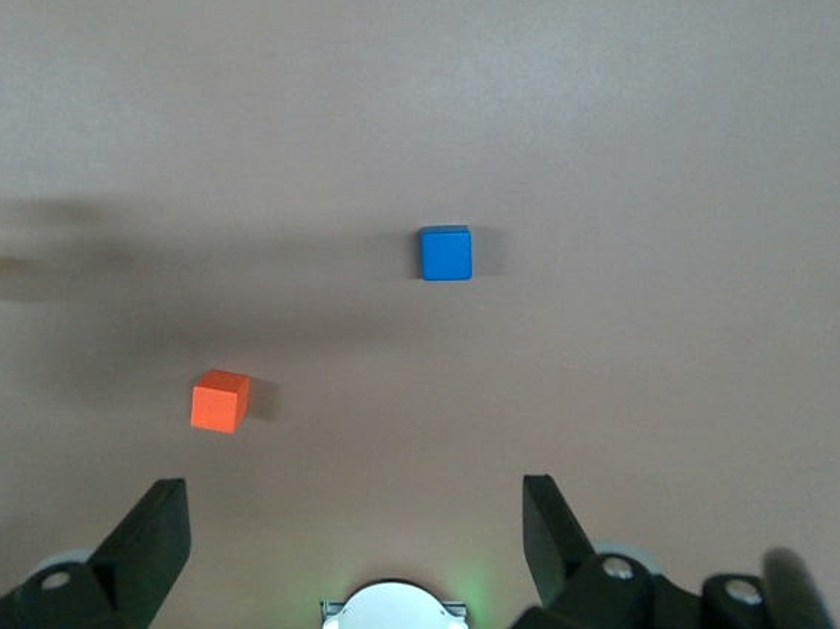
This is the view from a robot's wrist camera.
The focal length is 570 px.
If you had to point to where the small orange-red matte cube seen at <221, 394> is, would you point right or left of centre?
=> left
Hauling the blue block seen at <446, 243> over to the small orange-red matte cube seen at <221, 394>, which side of the blue block seen at <446, 243> is the trailing side, left or right?
=> right
